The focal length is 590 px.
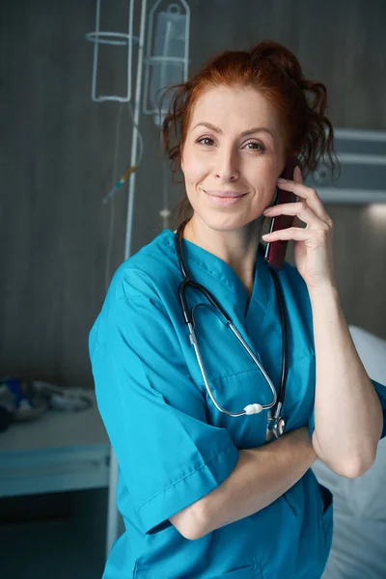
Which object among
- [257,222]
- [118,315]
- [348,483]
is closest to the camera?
[118,315]

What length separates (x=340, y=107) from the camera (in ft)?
9.16

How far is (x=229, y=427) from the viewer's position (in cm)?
107

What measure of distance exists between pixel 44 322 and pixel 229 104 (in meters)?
1.63

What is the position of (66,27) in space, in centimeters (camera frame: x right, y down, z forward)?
(-51, -106, 241)

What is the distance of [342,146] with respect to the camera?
8.96 ft

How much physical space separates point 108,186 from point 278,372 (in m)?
1.57

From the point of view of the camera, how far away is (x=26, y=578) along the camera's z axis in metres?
2.13

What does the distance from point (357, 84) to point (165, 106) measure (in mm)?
1055

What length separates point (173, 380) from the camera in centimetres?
101

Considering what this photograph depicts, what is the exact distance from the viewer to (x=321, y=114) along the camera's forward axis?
4.33 feet

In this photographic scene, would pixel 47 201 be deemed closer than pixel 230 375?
No

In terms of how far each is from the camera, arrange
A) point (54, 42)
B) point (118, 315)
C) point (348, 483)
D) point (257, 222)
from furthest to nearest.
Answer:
1. point (54, 42)
2. point (348, 483)
3. point (257, 222)
4. point (118, 315)

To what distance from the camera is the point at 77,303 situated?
254 centimetres

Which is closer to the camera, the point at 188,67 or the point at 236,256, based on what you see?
the point at 236,256

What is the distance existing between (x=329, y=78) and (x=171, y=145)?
0.86 m

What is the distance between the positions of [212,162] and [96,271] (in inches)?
59.6

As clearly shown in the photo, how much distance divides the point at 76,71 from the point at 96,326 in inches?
65.2

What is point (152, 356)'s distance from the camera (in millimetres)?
1015

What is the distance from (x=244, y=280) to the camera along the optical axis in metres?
1.29

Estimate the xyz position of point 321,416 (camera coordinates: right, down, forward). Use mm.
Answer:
(243, 239, 1119)

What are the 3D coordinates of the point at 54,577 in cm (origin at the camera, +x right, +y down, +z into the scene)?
(-50, 104, 214)

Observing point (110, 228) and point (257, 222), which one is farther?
point (110, 228)
